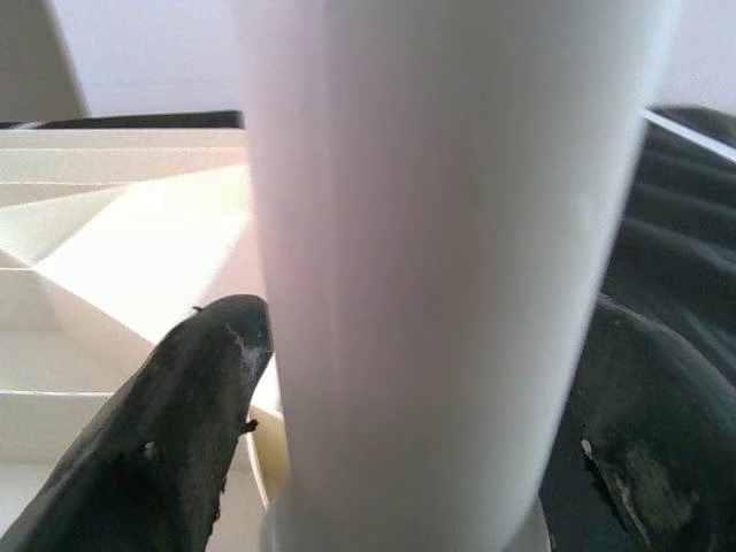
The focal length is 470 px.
depth to the point at (174, 366): 6.4 cm
range to the point at (406, 53): 6.1 cm
camera depth of the point at (423, 526): 6.2 cm
viewer distance to the point at (441, 71): 6.1 cm
straight-line distance the point at (652, 405) to the point at (423, 526): 3.6 cm
